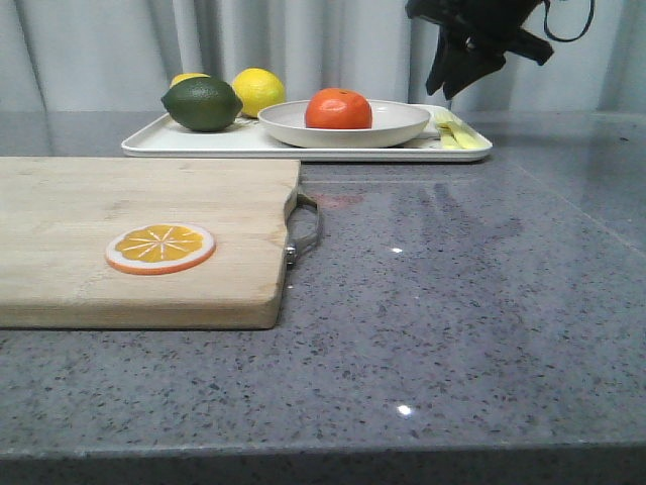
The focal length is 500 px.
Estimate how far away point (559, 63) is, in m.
0.768
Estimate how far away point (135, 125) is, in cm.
75.9
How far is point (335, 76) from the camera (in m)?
0.816
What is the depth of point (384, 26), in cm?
71.4
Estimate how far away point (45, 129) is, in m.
0.752
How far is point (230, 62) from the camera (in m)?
0.745
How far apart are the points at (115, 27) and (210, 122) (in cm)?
25.4
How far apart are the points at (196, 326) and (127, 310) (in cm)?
3.2
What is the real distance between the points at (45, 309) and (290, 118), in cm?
45.5
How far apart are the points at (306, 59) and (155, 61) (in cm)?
22.0
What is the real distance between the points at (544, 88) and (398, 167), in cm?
44.4
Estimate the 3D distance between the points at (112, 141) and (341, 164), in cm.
45.4
